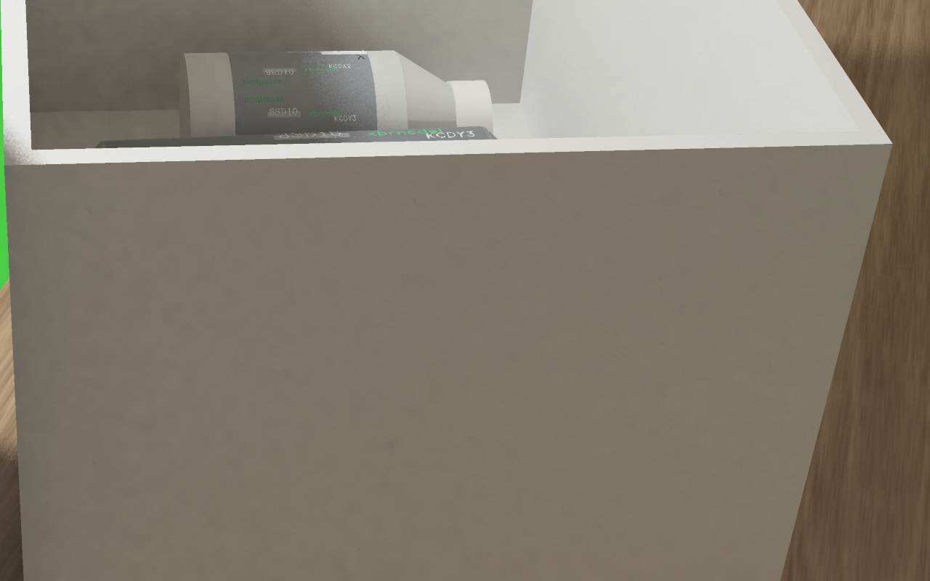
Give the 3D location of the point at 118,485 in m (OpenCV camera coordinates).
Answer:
(-0.083, 0.047, 0.483)

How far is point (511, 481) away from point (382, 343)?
5.8cm

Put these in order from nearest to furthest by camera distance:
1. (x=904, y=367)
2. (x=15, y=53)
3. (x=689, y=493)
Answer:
(x=15, y=53) → (x=689, y=493) → (x=904, y=367)

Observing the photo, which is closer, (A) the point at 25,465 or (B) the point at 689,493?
(A) the point at 25,465

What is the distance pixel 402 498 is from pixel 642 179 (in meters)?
0.105

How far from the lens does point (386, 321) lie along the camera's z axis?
18.45 inches

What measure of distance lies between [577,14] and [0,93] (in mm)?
227

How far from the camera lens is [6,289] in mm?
670

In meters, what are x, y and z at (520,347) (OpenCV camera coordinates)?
(0.013, 0.014, 0.481)

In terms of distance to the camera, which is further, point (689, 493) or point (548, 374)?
point (689, 493)

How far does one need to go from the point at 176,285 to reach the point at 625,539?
0.147 metres

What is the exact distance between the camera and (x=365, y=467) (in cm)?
49.5

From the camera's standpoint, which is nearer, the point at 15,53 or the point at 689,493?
the point at 15,53

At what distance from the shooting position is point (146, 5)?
737 millimetres

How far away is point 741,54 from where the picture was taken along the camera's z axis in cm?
54.6

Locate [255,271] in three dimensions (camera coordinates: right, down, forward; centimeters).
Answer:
(-4.7, -0.4, 45.3)

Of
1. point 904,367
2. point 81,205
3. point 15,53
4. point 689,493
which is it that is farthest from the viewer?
point 904,367

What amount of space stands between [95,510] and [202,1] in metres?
0.300

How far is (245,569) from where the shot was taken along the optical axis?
0.507 metres

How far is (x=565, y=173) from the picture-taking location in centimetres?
45.3

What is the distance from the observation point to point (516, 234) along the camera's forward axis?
46.1cm

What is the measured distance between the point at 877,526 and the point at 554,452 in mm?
155

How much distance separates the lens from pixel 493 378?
1.593ft
